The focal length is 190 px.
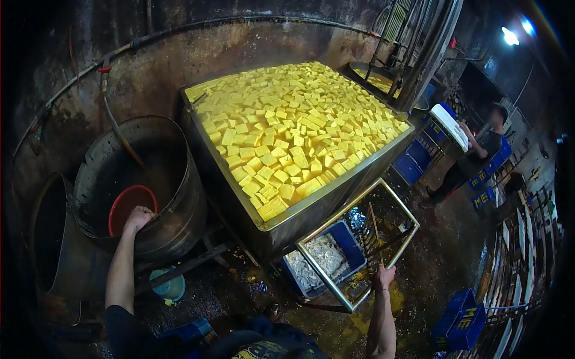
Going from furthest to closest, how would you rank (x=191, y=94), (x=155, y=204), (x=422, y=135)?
(x=422, y=135), (x=191, y=94), (x=155, y=204)

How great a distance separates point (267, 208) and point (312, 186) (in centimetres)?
18.8

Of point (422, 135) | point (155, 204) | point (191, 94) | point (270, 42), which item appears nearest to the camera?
point (155, 204)

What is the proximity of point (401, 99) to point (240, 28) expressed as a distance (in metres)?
1.26

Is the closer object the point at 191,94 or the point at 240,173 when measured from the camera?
the point at 240,173

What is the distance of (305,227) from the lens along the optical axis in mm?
1015

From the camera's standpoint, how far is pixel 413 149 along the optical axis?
1.77 m

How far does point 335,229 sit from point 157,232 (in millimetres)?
1068

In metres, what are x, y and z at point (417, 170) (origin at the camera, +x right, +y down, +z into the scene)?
(1.420, -0.116, 1.653)

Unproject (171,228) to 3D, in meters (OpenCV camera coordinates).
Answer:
(-0.378, 0.154, 0.508)

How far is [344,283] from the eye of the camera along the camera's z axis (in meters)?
1.29

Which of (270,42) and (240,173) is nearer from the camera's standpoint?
(240,173)

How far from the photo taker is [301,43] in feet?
4.01

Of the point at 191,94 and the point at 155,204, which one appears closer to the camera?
the point at 155,204

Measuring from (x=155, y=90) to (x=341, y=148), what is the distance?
1.18 metres

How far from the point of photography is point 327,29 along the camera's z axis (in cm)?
120.4

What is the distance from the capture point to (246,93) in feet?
3.19

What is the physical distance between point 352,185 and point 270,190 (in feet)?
2.02

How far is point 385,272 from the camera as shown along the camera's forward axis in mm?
493

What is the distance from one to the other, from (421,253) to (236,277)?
6.028ft

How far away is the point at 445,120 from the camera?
1.13m

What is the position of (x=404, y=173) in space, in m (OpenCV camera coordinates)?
(1.303, -0.090, 1.756)

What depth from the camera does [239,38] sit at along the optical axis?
934mm
